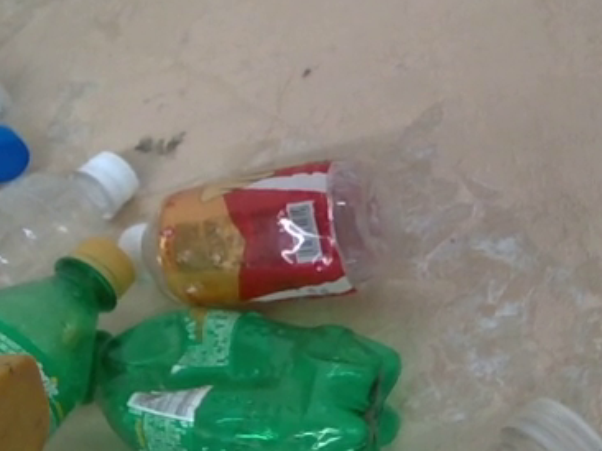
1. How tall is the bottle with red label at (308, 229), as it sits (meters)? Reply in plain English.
Its top is 0.070 metres up.
